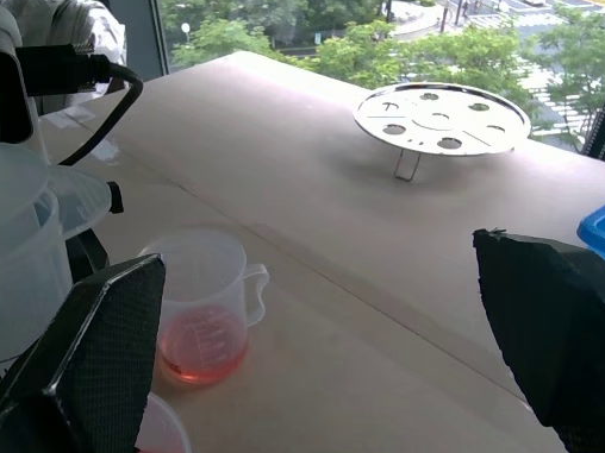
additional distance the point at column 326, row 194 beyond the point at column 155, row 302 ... 0.457 m
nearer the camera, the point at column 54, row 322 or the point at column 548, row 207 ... The point at column 54, row 322
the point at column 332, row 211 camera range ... 0.525 m
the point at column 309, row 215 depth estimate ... 0.517 m
